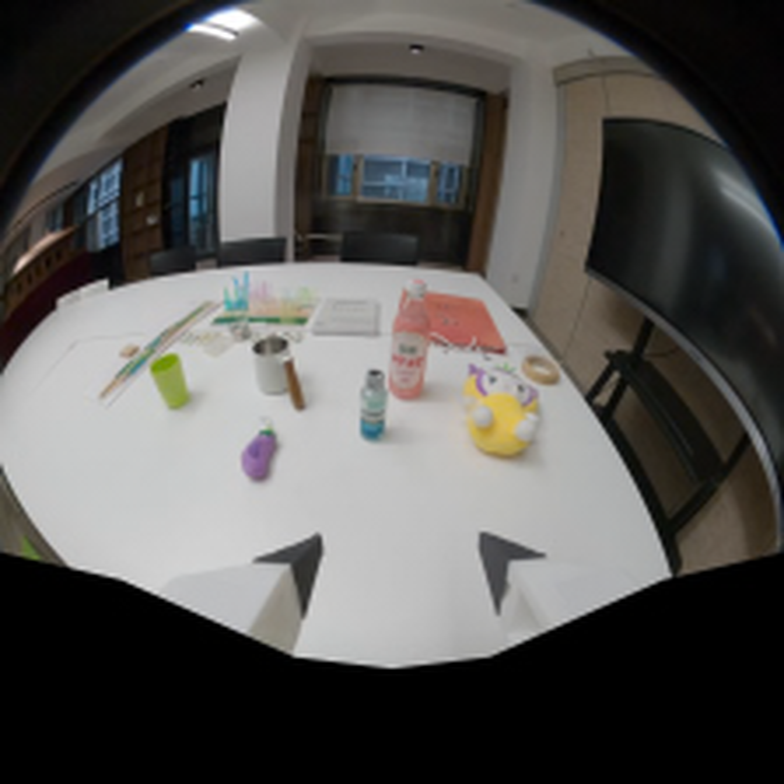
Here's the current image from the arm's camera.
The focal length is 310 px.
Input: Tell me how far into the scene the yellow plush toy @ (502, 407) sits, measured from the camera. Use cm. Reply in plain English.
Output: In camera coordinates, the yellow plush toy @ (502, 407) has a depth of 46.2 centimeters.
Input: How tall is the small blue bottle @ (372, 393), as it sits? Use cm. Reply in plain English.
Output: In this pose, the height of the small blue bottle @ (372, 393) is 11.6 centimeters.
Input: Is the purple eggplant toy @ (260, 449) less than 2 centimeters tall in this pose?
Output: No
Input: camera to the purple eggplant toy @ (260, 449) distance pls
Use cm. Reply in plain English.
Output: The purple eggplant toy @ (260, 449) lies at roughly 41.4 centimeters from the camera.
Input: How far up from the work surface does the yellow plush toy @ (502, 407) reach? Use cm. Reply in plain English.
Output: The yellow plush toy @ (502, 407) stands 8.5 centimeters high.
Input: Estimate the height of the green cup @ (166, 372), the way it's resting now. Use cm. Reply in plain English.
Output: In this pose, the height of the green cup @ (166, 372) is 8.8 centimeters.
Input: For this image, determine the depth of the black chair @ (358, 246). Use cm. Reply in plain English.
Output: The black chair @ (358, 246) appears at a camera distance of 173.9 centimeters.
